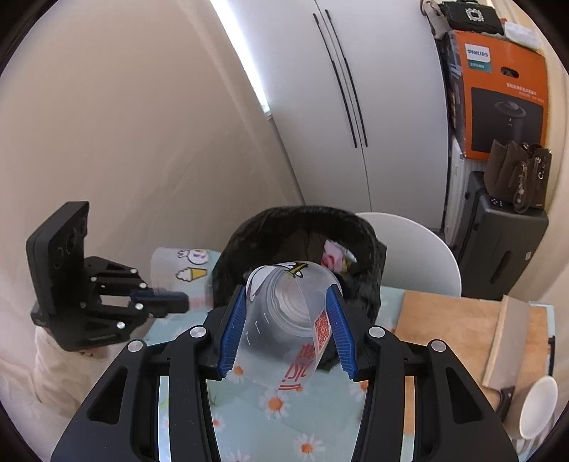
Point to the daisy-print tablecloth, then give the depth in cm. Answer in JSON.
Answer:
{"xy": [285, 419], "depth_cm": 27.5}

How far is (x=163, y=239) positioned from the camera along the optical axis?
1.960ft

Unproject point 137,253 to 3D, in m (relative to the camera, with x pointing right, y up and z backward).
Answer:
(-0.420, -0.050, -0.528)

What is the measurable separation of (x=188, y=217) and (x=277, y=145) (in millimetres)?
823

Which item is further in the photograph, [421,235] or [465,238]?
[465,238]

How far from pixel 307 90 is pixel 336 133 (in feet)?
0.971

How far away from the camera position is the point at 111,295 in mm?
176

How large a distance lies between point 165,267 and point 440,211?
1.452m

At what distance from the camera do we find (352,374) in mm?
64

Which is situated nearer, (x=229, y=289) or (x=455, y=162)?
(x=229, y=289)

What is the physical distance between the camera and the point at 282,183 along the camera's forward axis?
4.348 ft

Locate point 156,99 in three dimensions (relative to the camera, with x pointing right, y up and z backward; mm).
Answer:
(-407, 438, -511)

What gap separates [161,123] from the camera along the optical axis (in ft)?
1.780

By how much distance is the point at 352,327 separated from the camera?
83mm

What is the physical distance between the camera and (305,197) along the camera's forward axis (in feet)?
5.245

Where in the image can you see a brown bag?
[516, 174]

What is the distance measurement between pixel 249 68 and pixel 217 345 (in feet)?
4.540

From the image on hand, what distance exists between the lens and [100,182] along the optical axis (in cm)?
41.5

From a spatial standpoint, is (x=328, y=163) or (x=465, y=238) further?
(x=328, y=163)
